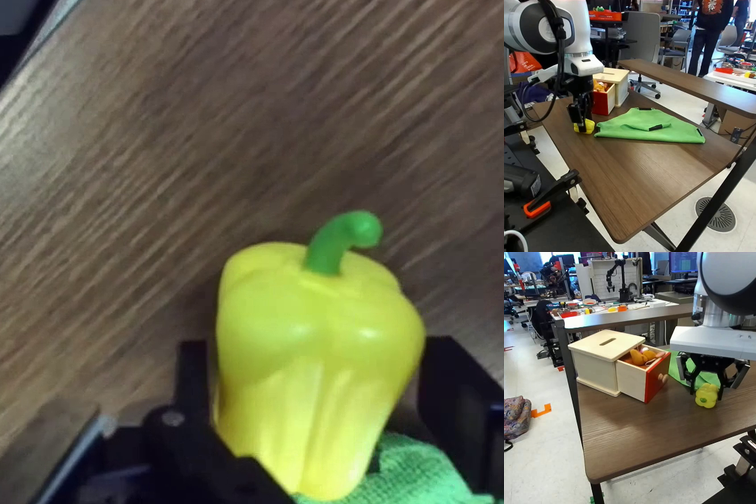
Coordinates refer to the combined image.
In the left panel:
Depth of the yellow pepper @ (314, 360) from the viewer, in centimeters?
The camera is 15 cm from the yellow pepper @ (314, 360).

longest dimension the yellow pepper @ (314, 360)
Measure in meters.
I'd guess 0.07 m.

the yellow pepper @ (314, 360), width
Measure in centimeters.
5 cm

